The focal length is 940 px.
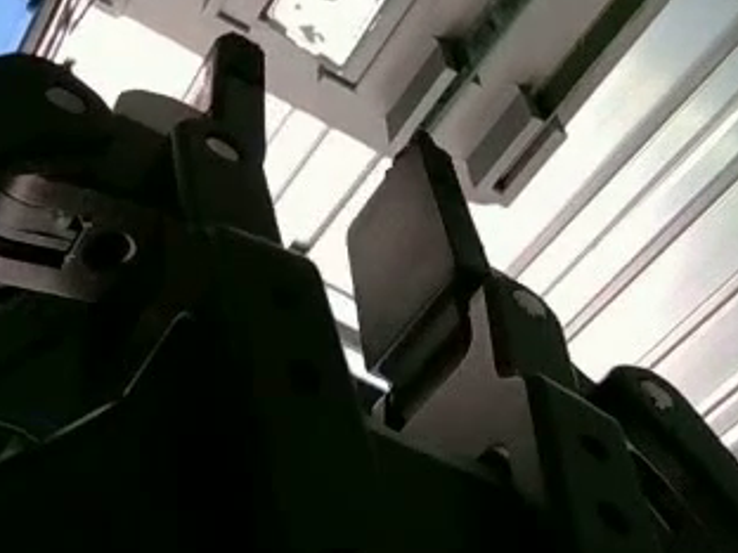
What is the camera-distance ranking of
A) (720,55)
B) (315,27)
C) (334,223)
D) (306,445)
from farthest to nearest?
(334,223)
(720,55)
(315,27)
(306,445)

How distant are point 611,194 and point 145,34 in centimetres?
19.3

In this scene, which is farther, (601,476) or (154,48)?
(154,48)

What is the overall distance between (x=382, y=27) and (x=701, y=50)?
0.389 ft

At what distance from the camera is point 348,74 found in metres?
0.330

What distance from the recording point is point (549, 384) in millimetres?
105

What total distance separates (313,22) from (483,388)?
9.12 inches

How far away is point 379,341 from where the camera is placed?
0.453 ft

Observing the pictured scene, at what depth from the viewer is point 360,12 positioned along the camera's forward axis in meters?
0.315

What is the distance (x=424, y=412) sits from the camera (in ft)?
0.405

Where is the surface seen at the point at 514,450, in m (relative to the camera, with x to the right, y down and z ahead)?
(0.015, 0.018, 0.101)

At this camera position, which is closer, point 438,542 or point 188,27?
point 438,542

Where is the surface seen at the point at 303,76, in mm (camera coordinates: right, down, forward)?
(-24, -73, 337)

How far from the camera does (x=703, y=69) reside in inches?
13.92

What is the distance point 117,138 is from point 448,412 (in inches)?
2.07

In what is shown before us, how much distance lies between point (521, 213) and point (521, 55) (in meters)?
0.074

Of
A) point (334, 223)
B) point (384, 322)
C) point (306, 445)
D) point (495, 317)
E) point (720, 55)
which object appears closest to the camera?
point (306, 445)

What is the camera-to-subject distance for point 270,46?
329mm

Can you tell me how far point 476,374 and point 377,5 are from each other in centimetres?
22.2

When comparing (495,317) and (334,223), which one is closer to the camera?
(495,317)

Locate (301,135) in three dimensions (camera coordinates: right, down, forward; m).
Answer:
(-0.027, -0.055, 0.363)

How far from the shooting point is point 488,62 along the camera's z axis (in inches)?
12.18

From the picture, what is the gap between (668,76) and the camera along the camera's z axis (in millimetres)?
355
